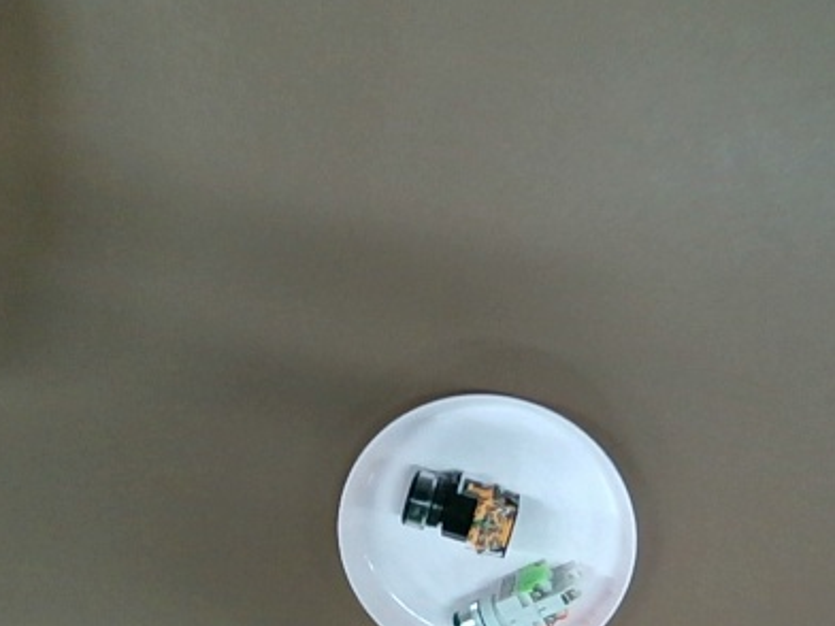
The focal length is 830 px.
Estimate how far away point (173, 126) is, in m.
0.467
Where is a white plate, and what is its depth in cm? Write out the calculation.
Location: (414, 575)
Edges: (339, 533), (635, 533)
Size in pixels = 635 − 339 = 296 px
Physical size ≈ 18.2 cm
Distance = focal length × physical size / size in pixels = 830 × 18.2 / 296 = 51.0 cm
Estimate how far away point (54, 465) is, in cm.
53.0
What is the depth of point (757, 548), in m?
0.510
